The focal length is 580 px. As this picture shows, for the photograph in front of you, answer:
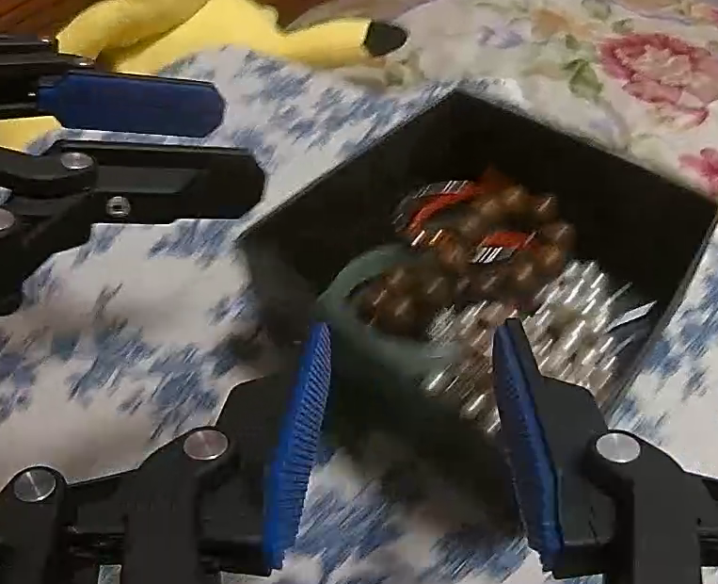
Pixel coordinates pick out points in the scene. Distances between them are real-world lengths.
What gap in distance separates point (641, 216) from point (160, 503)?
0.201 meters

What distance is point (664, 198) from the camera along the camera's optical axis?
7.73 inches

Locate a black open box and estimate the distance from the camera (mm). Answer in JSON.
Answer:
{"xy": [658, 217], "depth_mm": 202}

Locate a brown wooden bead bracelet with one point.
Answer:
(462, 254)

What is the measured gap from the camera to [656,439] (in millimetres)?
187

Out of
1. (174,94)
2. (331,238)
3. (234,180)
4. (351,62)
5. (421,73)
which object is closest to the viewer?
(234,180)

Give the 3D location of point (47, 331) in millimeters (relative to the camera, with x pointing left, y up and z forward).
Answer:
(148, -24, 248)

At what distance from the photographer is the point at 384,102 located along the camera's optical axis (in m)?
0.341

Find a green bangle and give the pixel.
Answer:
(368,311)

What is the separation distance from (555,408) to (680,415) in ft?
0.439

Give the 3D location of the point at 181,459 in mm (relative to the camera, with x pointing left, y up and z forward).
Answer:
(26, -25, 81)

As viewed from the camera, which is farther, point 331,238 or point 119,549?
point 331,238

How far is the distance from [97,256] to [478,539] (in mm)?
221

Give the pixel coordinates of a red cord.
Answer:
(456,195)

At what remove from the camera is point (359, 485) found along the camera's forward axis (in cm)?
19.3

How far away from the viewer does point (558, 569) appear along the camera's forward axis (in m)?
0.071

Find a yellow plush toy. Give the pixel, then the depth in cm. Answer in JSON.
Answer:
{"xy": [189, 9], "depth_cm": 59.6}

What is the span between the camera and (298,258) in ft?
0.723

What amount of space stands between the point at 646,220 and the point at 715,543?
0.167 m

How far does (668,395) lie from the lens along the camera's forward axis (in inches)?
7.78

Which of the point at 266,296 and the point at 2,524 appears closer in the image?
the point at 2,524

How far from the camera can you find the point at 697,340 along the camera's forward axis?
21.0cm
